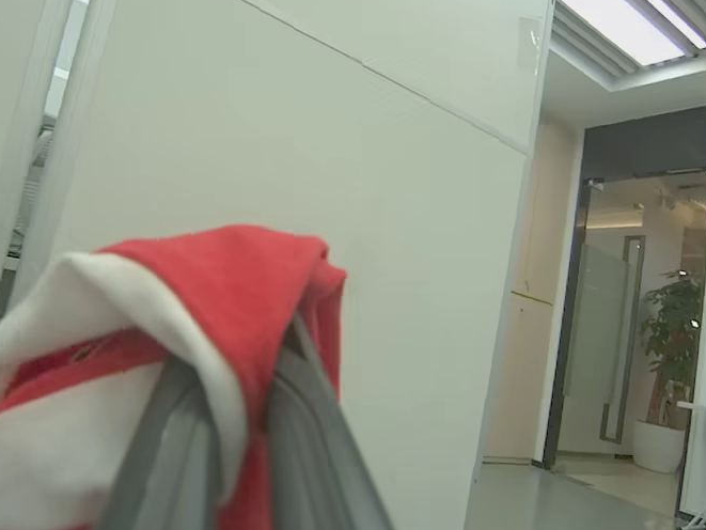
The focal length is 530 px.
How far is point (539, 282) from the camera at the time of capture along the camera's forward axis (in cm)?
416.3

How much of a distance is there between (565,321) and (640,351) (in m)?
0.794

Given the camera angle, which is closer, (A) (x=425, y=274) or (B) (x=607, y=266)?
(A) (x=425, y=274)

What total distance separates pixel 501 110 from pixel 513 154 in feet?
0.330

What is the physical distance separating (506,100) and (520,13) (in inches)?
8.44

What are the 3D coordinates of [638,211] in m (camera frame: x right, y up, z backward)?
(2.092, 0.417, -4.491)

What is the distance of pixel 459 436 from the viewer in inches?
46.21

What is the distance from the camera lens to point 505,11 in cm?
123.5

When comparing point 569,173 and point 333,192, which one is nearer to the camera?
point 333,192

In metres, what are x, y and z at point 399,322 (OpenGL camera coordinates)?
(0.083, -0.107, -1.048)

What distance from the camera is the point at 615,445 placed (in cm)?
457.7

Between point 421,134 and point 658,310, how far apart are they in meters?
3.992

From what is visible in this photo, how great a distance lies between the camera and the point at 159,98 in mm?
714

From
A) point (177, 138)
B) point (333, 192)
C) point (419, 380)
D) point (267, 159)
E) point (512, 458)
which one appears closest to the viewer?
point (177, 138)

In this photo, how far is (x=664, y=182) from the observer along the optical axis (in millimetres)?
4259

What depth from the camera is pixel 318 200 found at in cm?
91.3

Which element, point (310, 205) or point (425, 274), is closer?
point (310, 205)

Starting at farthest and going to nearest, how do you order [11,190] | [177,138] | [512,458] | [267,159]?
[512,458], [267,159], [177,138], [11,190]

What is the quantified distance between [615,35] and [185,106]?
11.178 feet

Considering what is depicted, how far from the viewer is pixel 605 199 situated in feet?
14.341

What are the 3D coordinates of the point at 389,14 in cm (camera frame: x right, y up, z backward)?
(6.9, 47.1, -100.2)

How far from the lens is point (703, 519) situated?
3.397 metres

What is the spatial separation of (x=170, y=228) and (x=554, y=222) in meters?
3.930
